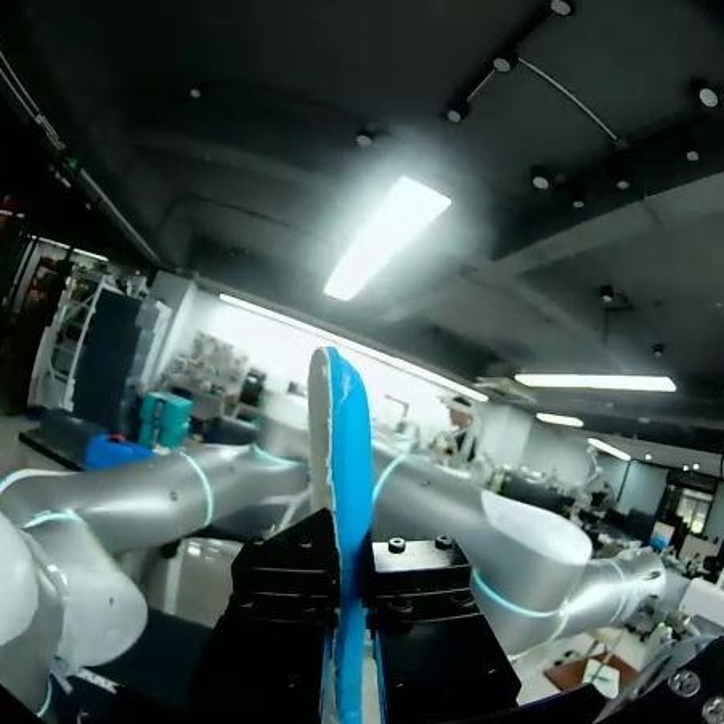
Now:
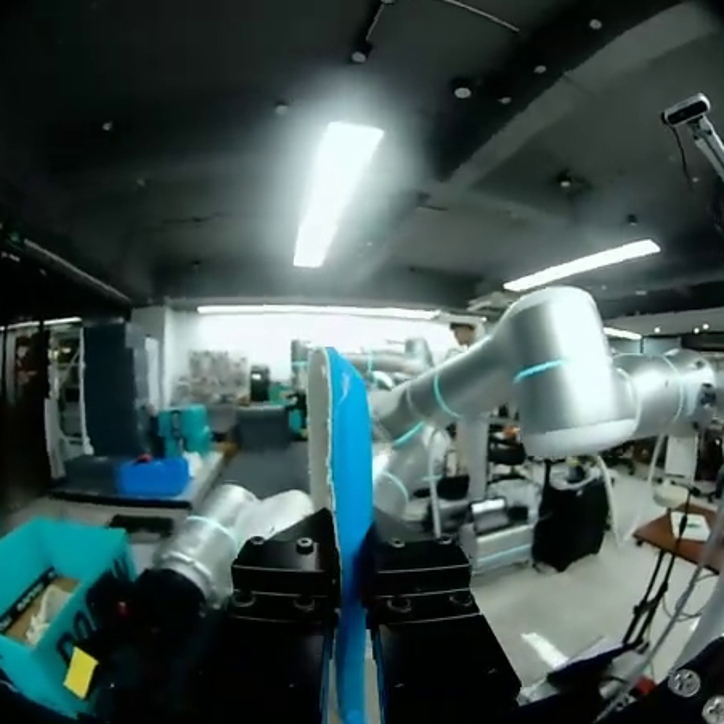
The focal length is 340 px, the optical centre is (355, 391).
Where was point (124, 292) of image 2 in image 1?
[156, 252]
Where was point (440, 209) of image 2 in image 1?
[481, 285]
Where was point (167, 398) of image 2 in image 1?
[161, 370]
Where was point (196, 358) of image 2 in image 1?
[201, 341]
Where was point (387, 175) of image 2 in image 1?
[442, 238]
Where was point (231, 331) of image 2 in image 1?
[244, 328]
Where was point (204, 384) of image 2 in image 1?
[200, 368]
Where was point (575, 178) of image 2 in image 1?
[618, 296]
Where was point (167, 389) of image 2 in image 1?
[164, 359]
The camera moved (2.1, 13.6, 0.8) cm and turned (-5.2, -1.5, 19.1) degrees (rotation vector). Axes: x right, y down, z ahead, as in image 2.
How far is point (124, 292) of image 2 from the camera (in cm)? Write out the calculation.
Match in image 1: (156, 252)
Lens distortion: too large to triangulate
Depth: about 481.8 cm
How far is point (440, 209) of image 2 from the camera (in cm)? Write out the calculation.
Match in image 1: (481, 285)
Lens distortion: too large to triangulate
Depth: about 322.0 cm
